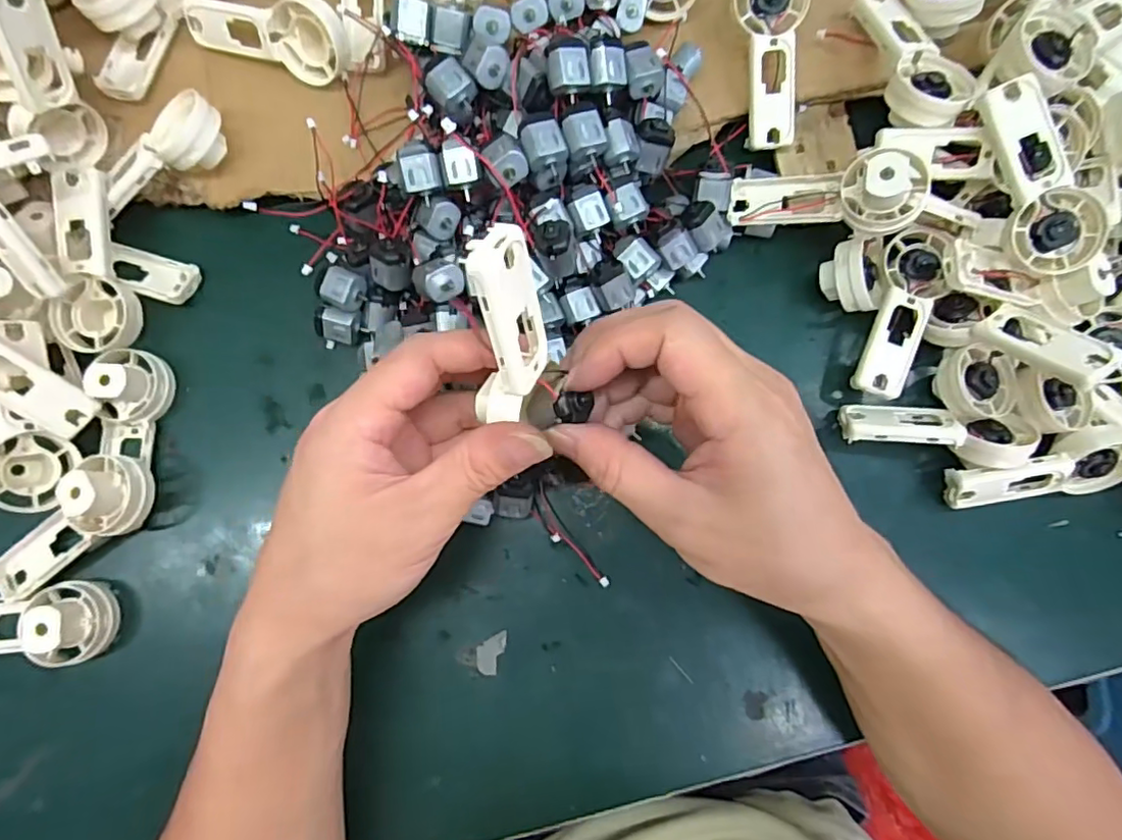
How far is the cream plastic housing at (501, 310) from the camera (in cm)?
20.7
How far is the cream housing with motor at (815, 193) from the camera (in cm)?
30.9
